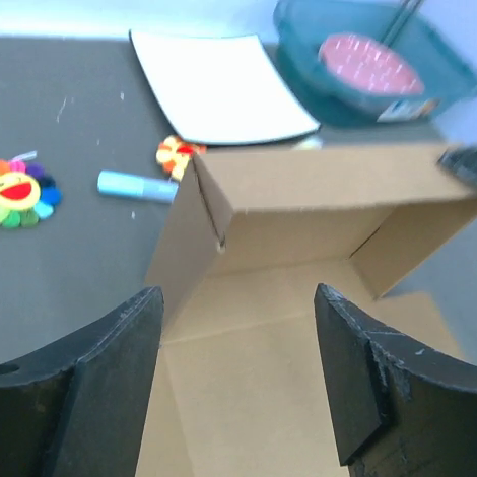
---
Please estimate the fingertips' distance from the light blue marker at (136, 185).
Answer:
30.0 cm.
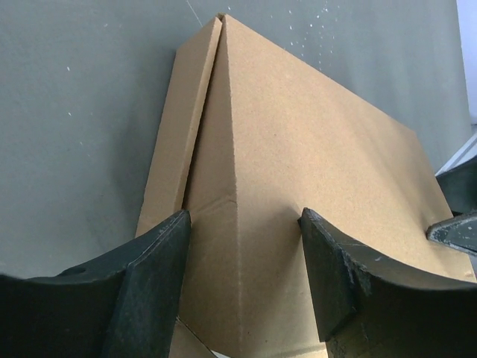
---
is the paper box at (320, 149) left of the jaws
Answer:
No.
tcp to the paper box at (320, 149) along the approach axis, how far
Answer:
4.7 cm.
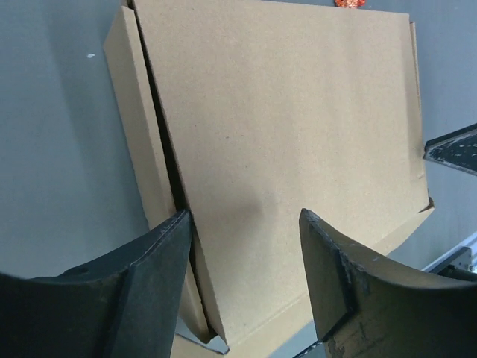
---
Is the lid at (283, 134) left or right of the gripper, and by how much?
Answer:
2.4 cm right.
